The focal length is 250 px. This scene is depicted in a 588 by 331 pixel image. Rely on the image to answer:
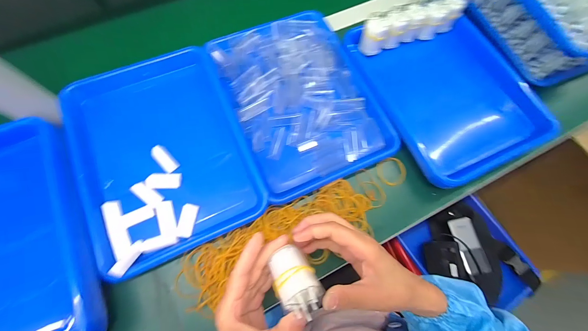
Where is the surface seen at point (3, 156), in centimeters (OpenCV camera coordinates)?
(-44.7, -1.4, 38.3)

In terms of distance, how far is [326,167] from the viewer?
16.34 inches

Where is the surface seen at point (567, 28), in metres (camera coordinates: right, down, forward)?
(0.453, -0.228, 0.412)

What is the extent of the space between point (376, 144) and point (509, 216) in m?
1.344

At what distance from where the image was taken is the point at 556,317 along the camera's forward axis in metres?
1.374

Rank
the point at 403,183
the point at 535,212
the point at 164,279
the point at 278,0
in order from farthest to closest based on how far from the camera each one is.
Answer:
the point at 535,212 → the point at 278,0 → the point at 403,183 → the point at 164,279

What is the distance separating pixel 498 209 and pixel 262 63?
149.5 centimetres

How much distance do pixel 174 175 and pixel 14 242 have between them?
1.034 ft

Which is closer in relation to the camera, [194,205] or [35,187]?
[194,205]

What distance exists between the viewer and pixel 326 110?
0.436m

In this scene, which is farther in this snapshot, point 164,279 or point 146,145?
point 146,145

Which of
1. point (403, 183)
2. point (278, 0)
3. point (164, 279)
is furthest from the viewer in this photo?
point (278, 0)

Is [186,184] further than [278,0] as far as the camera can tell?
No

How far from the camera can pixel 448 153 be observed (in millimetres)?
417

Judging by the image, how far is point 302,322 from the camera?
220 millimetres

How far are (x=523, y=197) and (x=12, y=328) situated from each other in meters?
1.689

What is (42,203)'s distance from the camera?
1.467ft

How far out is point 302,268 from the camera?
0.242 metres

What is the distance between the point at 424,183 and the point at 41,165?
657 millimetres

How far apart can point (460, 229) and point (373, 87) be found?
431 millimetres

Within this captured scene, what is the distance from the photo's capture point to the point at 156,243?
1.179 feet

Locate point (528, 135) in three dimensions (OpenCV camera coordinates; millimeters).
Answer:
(402, -51, 425)

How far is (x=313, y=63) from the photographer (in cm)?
45.1
